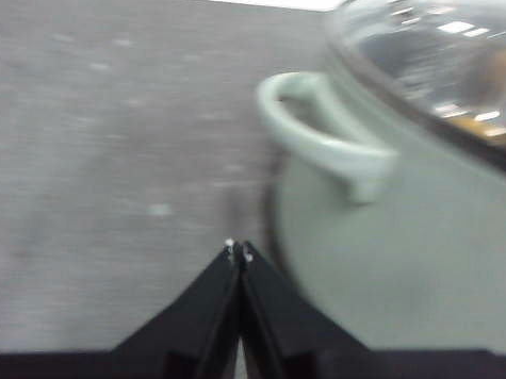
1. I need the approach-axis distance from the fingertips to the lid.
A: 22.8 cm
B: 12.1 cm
A: 22.8 cm
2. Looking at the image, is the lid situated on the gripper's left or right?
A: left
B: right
B: right
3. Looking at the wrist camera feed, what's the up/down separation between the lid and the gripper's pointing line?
up by 1.7 cm
